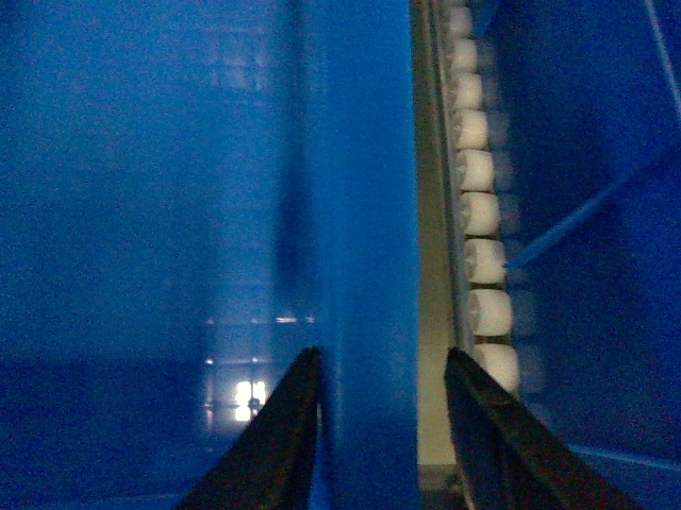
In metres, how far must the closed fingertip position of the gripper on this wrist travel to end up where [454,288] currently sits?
0.203

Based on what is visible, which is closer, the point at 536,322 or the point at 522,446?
the point at 522,446

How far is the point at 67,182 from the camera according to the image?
22.1 centimetres

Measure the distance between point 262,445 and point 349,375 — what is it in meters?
0.019

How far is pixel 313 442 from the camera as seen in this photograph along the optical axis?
79mm

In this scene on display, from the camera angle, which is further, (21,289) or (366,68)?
(21,289)

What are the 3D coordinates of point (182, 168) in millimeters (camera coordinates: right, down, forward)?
(-88, -51, 225)

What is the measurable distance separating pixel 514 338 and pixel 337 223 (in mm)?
232

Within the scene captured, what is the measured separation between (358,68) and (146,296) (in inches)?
7.05

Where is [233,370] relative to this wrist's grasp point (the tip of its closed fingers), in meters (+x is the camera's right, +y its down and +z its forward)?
(-0.066, 0.029, 0.110)

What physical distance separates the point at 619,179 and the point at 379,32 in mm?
135

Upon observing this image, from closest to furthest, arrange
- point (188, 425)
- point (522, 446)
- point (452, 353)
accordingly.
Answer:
point (522, 446) → point (452, 353) → point (188, 425)

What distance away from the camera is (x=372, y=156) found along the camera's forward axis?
0.078 metres

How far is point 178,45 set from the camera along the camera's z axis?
25.5 cm

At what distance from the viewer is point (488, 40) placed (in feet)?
1.067

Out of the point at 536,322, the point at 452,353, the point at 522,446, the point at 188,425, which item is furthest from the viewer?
the point at 536,322

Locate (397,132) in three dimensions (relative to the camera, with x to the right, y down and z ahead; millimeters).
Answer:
(9, -25, 79)

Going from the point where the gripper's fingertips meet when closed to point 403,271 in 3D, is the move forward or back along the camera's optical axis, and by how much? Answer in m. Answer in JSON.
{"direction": "back", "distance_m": 0.023}

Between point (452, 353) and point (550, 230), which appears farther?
point (550, 230)

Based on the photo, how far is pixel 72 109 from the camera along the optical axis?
0.781 feet

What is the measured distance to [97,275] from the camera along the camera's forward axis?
0.711 ft

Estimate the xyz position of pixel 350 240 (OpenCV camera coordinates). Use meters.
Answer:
(0.000, -0.004, 0.077)

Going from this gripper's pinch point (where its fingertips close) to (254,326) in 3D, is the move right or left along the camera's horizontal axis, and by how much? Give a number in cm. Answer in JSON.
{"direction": "left", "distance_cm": 5.7}

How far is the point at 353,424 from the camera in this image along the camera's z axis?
0.076 meters

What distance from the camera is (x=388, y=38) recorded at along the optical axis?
0.081 m

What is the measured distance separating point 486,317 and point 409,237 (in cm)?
21.6

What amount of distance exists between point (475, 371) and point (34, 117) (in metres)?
0.272
